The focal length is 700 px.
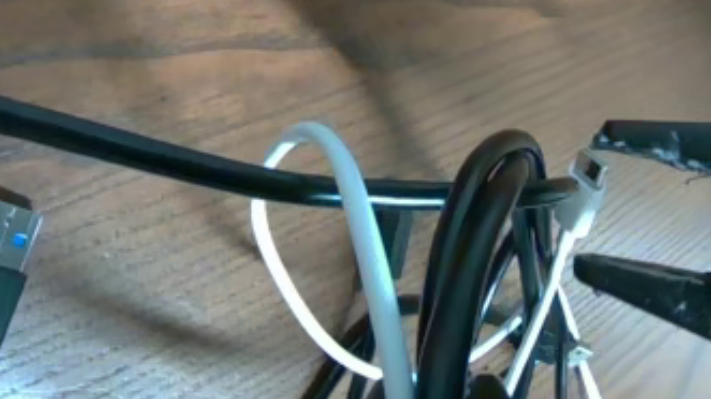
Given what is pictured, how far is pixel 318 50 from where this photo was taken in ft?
0.638

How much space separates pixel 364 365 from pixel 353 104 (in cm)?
7.6

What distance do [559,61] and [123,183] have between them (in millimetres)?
173

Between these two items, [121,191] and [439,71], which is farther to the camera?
[439,71]

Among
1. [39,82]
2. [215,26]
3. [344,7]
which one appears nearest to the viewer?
[39,82]

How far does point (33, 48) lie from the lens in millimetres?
151

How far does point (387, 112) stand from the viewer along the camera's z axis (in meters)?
0.212

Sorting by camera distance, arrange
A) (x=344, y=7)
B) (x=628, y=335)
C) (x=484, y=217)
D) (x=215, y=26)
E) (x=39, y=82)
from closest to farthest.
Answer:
(x=484, y=217)
(x=39, y=82)
(x=215, y=26)
(x=344, y=7)
(x=628, y=335)

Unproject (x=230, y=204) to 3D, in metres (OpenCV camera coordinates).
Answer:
(-0.031, 0.001, 0.182)

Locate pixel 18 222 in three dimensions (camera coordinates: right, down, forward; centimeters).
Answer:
(-6.7, 0.4, 15.0)

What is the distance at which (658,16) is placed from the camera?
0.311 metres

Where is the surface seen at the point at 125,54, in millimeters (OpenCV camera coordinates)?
(-51, -33, 162)

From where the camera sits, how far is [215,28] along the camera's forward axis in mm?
175

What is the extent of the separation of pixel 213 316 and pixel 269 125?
0.051 m

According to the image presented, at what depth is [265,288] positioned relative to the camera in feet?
0.625

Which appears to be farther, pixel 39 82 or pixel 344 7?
pixel 344 7

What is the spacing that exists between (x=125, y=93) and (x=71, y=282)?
0.043 meters

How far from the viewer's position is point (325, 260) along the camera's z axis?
20.2 centimetres

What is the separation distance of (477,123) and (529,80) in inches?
1.31

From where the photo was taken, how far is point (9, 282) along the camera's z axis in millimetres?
147

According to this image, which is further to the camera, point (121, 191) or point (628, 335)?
point (628, 335)

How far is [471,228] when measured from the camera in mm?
75

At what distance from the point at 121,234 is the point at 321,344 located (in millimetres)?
60
